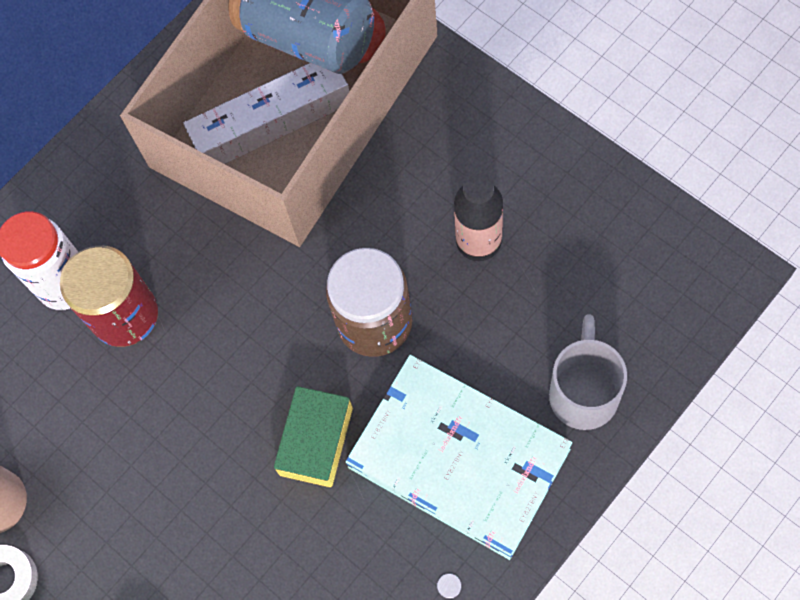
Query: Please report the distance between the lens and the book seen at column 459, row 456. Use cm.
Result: 123
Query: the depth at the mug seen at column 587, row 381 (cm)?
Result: 127
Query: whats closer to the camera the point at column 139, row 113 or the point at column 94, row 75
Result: point at column 139, row 113
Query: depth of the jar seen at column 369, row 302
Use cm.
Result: 120
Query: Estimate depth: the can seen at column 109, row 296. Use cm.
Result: 122
